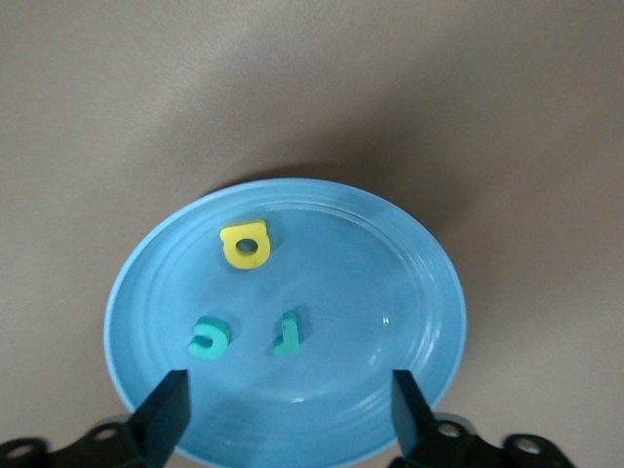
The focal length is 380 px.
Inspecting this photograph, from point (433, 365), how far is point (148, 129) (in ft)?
0.680

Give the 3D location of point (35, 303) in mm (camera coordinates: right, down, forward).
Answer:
(-158, 37, 211)

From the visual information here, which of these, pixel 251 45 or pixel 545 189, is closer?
pixel 251 45

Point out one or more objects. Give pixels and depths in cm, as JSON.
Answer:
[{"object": "blue plate", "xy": [409, 263], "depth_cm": 20.7}]

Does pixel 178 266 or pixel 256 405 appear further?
pixel 256 405

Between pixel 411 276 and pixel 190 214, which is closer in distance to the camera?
pixel 190 214

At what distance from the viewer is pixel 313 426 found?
24.8 cm

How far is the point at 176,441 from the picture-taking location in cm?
13.8

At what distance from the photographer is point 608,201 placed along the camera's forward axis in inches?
8.61

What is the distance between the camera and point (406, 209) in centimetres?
21.0

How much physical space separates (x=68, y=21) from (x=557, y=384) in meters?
0.359

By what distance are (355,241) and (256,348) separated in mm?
88

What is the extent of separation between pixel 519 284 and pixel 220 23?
221 millimetres

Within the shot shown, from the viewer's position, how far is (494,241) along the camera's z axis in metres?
0.221

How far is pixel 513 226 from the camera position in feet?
0.719

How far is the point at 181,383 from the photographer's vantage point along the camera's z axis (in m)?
0.142

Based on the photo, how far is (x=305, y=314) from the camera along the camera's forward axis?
220 millimetres

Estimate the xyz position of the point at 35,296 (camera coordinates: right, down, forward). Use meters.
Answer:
(-0.157, 0.033, 0.210)
